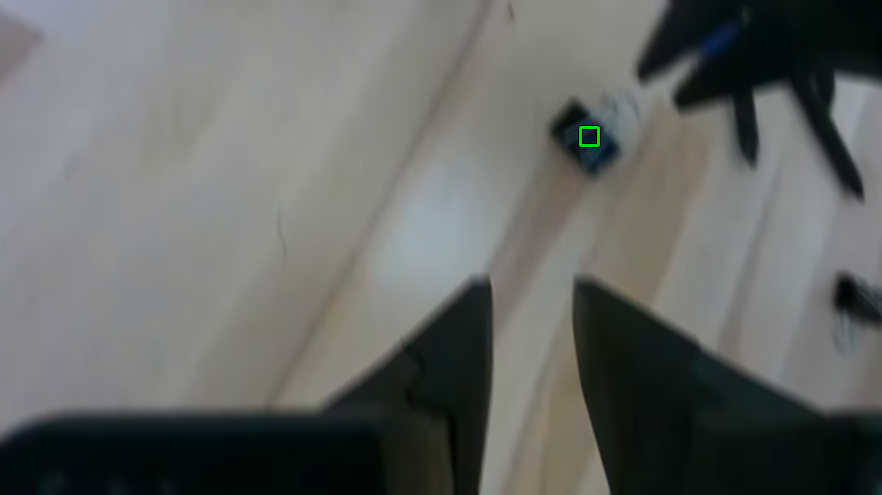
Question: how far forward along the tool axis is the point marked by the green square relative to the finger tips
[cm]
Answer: 16.2

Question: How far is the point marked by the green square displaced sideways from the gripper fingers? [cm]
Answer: right 4.0

